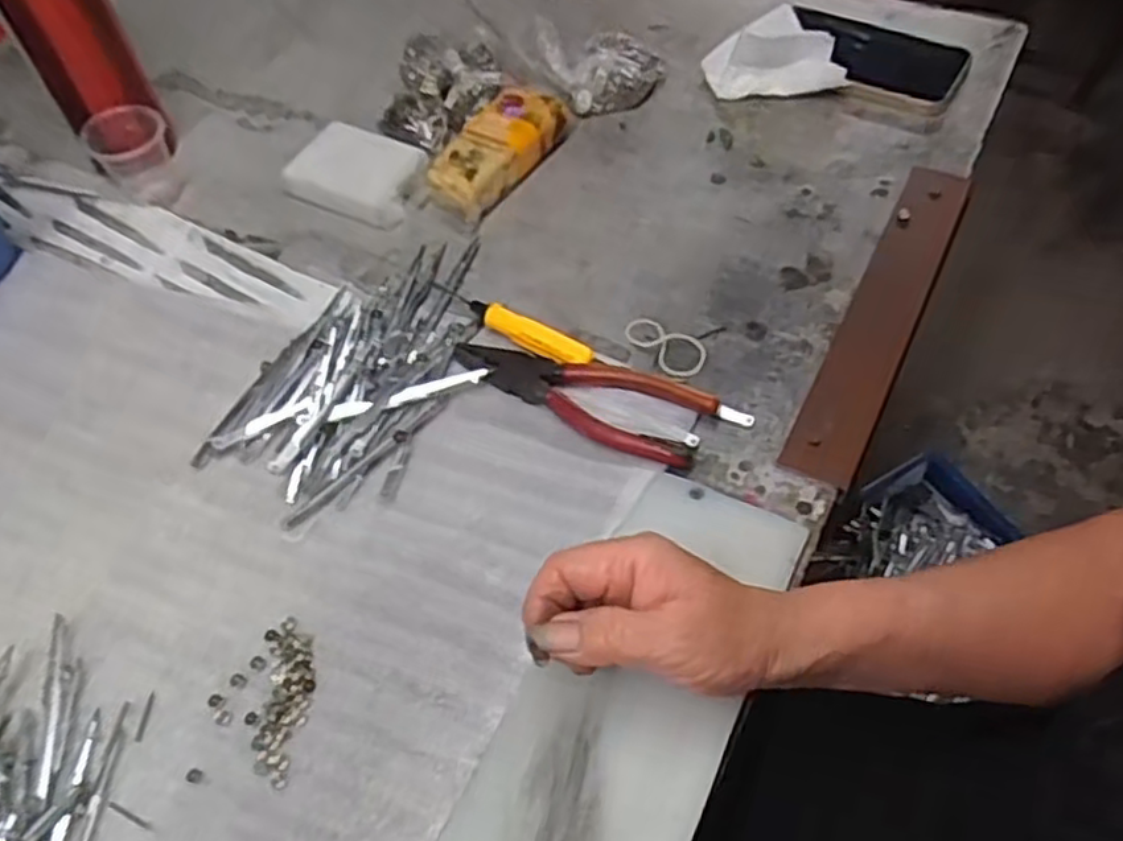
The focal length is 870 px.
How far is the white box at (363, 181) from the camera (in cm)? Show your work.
Endpoints: (283, 169), (404, 215)
True size ~ 8.8 cm
Size in the image = sqrt((404 - 283)**2 + (215 - 169)**2) = 129 px
Distance from the camera = focal length * true size / size in the image = 870 * 8.8 / 129 = 59.3 cm
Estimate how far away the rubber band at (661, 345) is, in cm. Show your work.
Endpoints: (624, 331), (706, 364)
True size ~ 5.2 cm
Size in the image = sqrt((706 - 624)**2 + (364 - 331)**2) = 88 px
Distance from the camera = focal length * true size / size in the image = 870 * 5.2 / 88 = 51.4 cm
